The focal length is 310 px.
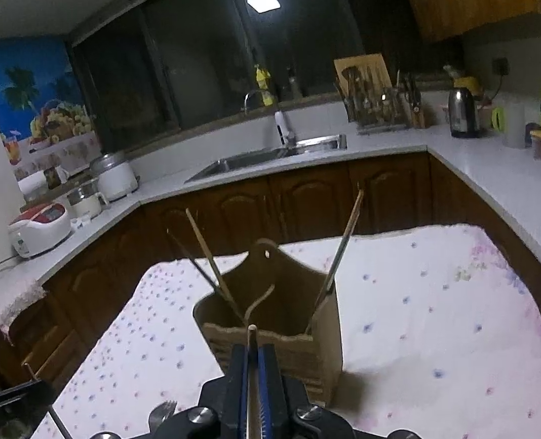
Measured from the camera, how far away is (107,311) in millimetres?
1245

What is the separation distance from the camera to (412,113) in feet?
4.989

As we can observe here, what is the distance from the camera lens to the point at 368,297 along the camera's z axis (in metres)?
0.489

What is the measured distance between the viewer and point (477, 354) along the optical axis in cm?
31.5

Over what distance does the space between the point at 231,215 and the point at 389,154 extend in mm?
792

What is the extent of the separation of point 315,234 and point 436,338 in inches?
43.81

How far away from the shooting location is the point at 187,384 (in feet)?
1.320

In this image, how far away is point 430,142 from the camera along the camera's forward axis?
1.213 m

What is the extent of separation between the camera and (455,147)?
1.063 meters

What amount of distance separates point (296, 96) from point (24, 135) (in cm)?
176.0

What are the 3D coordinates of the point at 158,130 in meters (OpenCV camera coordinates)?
(-0.819, -0.693, 2.179)

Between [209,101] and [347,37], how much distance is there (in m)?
1.016

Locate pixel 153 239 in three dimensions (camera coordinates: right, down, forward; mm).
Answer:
(-650, 100, 1655)

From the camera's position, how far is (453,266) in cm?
49.5

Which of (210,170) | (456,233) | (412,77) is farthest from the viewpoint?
(210,170)

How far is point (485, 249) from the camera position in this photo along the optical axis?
503mm

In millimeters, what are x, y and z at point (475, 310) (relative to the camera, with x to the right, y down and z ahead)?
(315, 121, 385)

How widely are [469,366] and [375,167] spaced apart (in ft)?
3.575

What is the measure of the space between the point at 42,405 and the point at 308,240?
4.560 ft

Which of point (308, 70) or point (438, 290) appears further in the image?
point (308, 70)

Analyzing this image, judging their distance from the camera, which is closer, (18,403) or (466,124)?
(18,403)

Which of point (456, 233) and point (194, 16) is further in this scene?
point (194, 16)

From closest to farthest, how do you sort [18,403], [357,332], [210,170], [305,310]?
[18,403] → [305,310] → [357,332] → [210,170]
